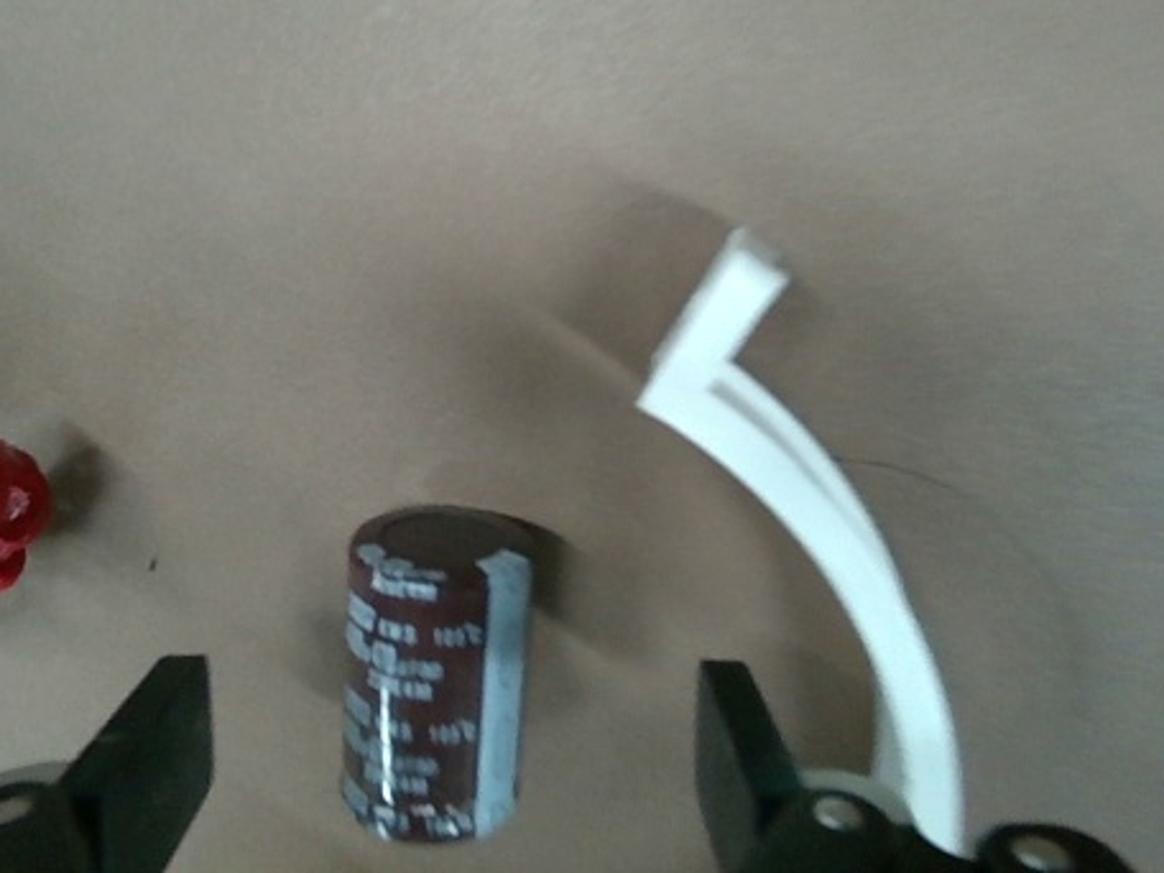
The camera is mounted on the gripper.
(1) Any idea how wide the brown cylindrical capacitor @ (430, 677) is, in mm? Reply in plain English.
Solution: For the brown cylindrical capacitor @ (430, 677), the width is 27 mm.
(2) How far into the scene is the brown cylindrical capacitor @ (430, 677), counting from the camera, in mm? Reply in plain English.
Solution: Looking through the camera, the brown cylindrical capacitor @ (430, 677) is about 149 mm away.
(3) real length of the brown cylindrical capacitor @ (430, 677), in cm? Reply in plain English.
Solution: End to end, the brown cylindrical capacitor @ (430, 677) spans about 5.3 cm.
